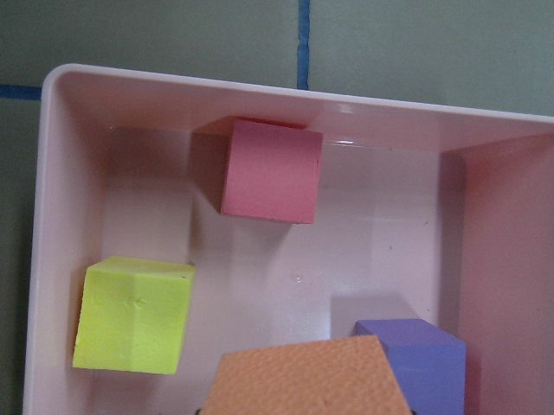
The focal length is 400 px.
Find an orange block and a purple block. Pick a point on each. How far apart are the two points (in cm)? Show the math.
Orange block: pixel (338, 376), depth ≈ 13.0 cm
Purple block: pixel (426, 356), depth ≈ 28.6 cm
Offset across the image ≈ 10.0 cm
Depth offset = 28.6 - 13.0 = 15.6 cm
Distance = √(offset across the image² + depth offset²) = √(10.0² + 15.6²) = 18.5 cm
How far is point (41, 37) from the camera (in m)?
0.298
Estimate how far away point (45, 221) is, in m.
0.209
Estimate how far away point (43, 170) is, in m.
0.206
